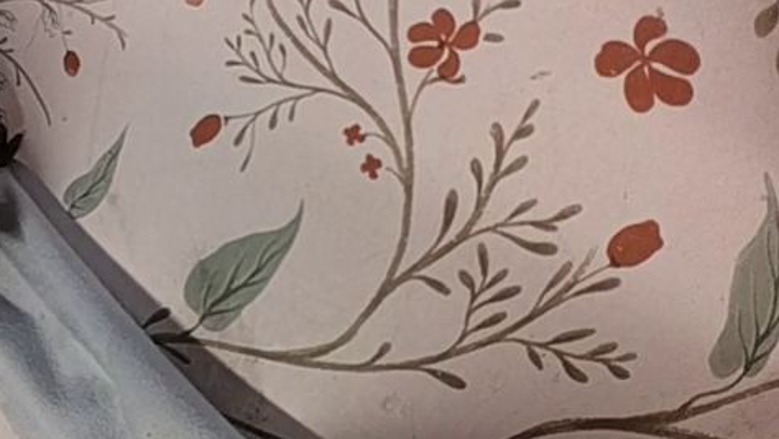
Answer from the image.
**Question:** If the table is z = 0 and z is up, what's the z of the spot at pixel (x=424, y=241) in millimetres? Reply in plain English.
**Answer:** It's 0 mm up.

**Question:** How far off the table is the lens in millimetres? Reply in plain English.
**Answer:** The camera is at 93 mm.

